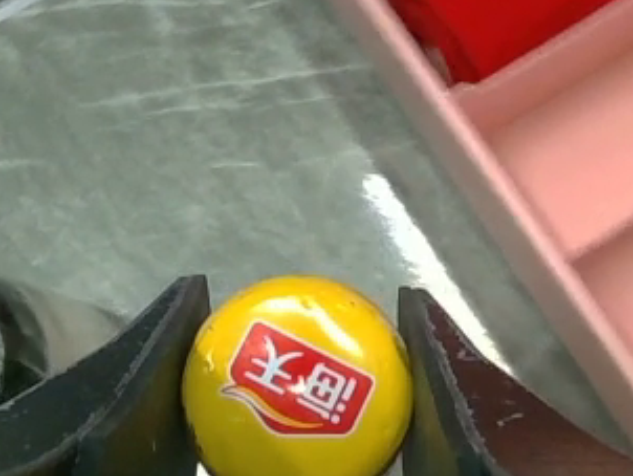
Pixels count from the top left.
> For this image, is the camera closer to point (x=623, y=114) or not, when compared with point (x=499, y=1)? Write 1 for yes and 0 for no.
0
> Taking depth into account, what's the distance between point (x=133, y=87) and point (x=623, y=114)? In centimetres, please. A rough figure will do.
20 cm
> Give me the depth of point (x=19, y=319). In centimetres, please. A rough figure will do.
22 cm
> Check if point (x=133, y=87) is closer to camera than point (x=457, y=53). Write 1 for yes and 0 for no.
0
